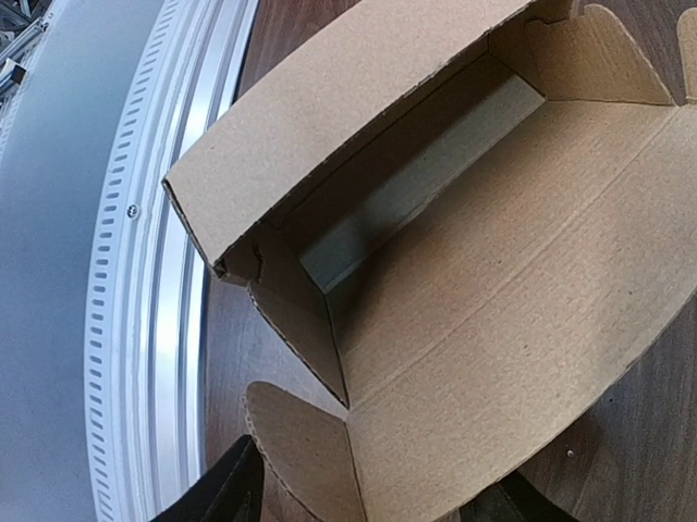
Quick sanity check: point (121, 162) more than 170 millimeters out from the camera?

Yes

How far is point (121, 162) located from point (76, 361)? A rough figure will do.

169 millimeters

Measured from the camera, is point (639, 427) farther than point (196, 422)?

No

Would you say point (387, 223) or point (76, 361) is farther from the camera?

Point (76, 361)

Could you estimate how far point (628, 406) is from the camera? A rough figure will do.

144 millimeters

